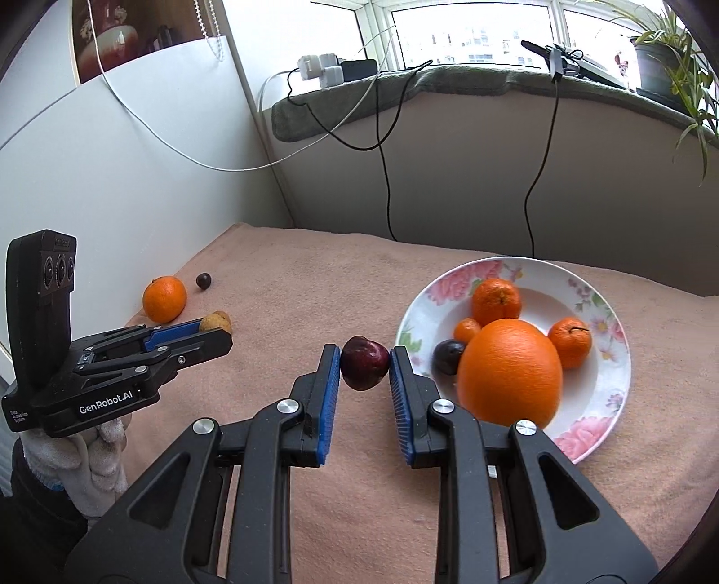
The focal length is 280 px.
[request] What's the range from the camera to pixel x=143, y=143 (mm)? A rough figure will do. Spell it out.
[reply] Two hundred eighty-eight millimetres.
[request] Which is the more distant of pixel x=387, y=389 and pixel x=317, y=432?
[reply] Pixel x=387, y=389.
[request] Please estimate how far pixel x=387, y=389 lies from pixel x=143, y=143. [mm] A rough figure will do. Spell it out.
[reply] Four hundred seventy-five millimetres.
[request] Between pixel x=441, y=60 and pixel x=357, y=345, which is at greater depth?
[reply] Pixel x=441, y=60.
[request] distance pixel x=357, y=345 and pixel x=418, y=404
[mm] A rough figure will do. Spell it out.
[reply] Forty-four millimetres.
